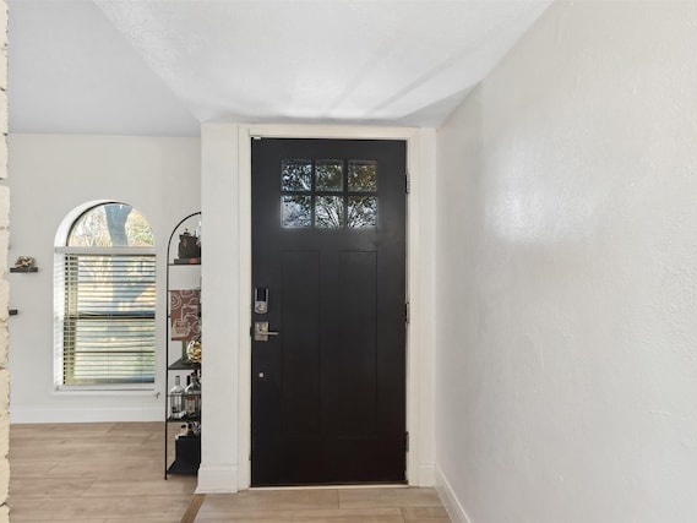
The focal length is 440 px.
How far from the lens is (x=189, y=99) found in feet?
7.56

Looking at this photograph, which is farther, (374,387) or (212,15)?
(374,387)

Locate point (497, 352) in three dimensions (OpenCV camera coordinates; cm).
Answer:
(62, 37, 185)

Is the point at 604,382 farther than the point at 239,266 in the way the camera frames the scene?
No

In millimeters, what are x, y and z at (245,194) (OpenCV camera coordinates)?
(-628, -411, 2695)

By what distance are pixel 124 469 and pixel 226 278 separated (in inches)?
58.7

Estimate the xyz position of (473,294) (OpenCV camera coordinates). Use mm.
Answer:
(594, 157, 2134)

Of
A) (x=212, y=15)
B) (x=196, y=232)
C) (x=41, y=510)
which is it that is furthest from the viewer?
(x=196, y=232)

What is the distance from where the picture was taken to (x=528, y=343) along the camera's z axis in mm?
1599

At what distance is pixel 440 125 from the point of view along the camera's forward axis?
2.68 meters

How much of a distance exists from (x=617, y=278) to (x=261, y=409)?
7.15ft

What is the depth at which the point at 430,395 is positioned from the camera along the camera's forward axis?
2775 millimetres

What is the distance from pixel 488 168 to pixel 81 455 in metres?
3.29

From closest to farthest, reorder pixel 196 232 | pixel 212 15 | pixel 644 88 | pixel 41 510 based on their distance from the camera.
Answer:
pixel 644 88
pixel 212 15
pixel 41 510
pixel 196 232

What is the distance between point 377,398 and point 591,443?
1.66 m

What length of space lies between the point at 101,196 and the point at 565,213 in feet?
11.9

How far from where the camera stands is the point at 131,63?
238 centimetres

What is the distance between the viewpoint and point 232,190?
268 centimetres

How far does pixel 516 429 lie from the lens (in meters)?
1.69

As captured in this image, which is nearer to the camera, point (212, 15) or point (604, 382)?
point (604, 382)

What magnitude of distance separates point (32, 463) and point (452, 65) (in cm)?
357

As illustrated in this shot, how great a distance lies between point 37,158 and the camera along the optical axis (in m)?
3.67

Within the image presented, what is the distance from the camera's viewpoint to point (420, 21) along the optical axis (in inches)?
60.6
